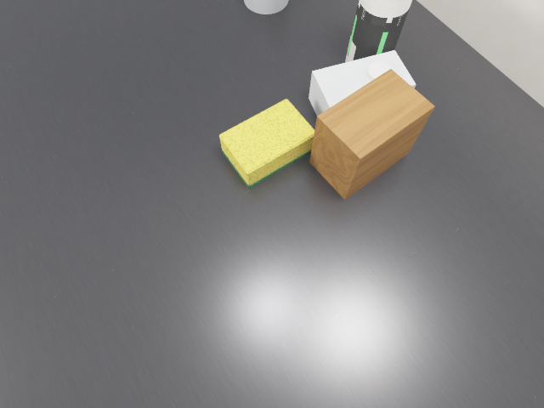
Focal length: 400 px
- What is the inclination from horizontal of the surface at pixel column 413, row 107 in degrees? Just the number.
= 0
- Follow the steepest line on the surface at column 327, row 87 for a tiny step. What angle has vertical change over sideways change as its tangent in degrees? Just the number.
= 0
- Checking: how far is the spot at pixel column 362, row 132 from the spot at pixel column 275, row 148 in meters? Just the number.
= 0.09
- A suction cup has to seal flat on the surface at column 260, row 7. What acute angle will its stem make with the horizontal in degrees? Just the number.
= 4
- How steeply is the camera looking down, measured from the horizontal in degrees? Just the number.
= 65
